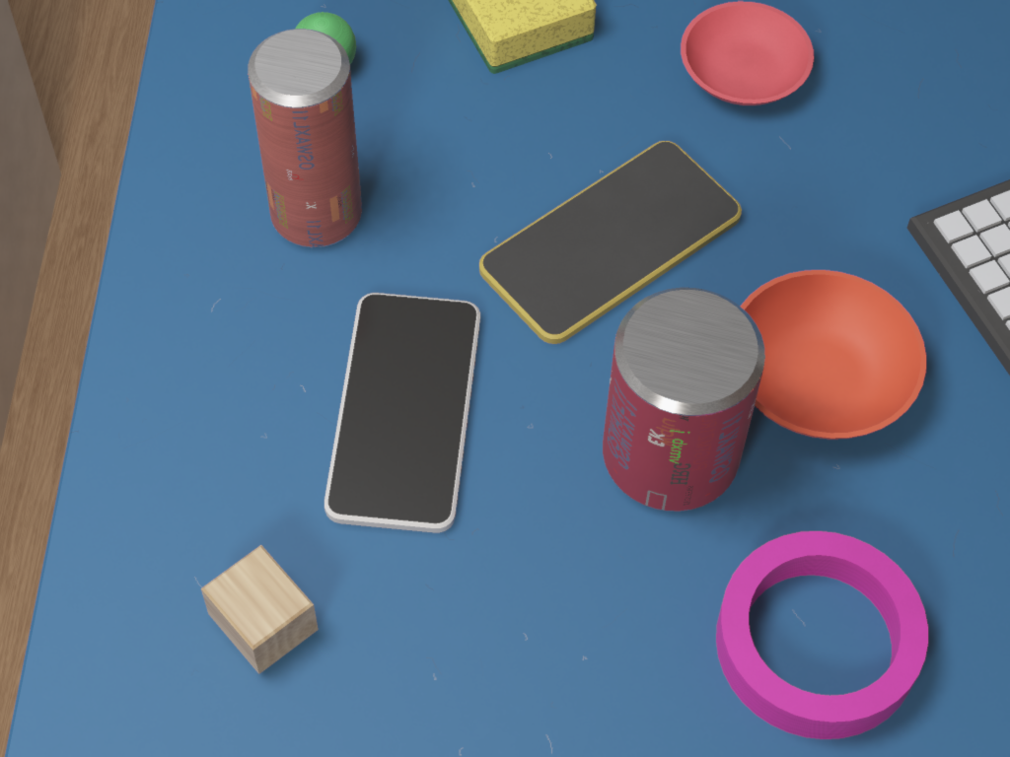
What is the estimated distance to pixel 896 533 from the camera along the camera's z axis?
0.992 metres

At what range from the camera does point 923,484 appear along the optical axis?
1.008 meters

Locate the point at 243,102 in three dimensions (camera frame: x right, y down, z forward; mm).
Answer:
(-158, -167, 1136)

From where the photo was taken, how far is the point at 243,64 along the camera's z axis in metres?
1.152

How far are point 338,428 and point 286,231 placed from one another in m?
0.130

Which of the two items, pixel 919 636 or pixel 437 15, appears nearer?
pixel 919 636

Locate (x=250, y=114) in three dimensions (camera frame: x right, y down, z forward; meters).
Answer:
(-0.153, -0.159, 1.131)

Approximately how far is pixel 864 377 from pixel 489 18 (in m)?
0.313

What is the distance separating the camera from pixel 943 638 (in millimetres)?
962

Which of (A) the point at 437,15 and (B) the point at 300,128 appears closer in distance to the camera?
(B) the point at 300,128

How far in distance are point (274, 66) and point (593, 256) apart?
21.5 cm

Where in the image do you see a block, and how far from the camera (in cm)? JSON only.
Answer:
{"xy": [259, 608], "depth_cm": 92.9}

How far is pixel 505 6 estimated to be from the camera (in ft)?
3.727

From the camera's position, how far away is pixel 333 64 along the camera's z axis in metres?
0.979

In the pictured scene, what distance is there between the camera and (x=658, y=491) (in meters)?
0.976

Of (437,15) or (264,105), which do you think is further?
(437,15)

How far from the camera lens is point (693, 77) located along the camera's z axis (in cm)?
112.5

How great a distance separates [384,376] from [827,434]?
240mm
